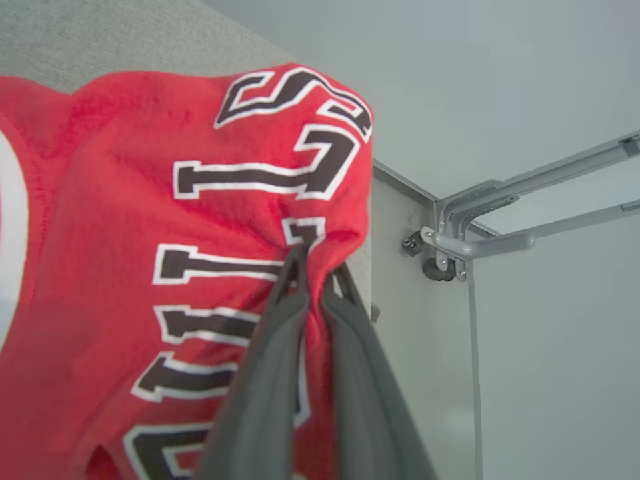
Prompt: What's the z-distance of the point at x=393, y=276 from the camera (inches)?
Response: Roughly 31.8 inches.

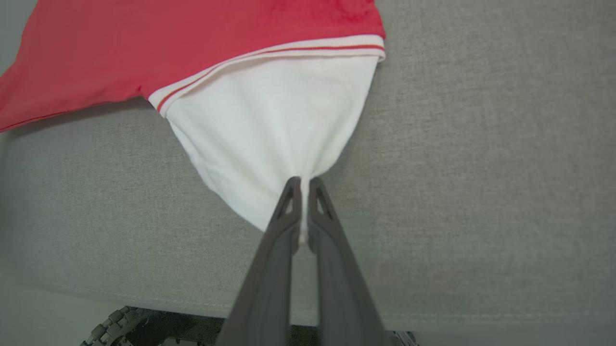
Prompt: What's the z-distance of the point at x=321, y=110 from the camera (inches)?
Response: Roughly 5.5 inches.

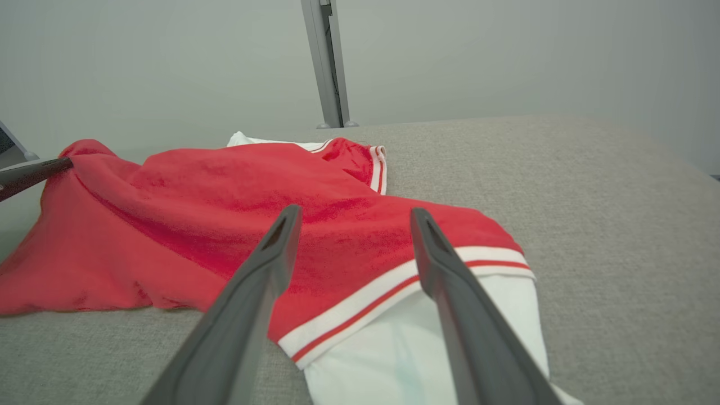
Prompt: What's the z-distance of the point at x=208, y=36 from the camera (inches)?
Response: Roughly 22.6 inches.

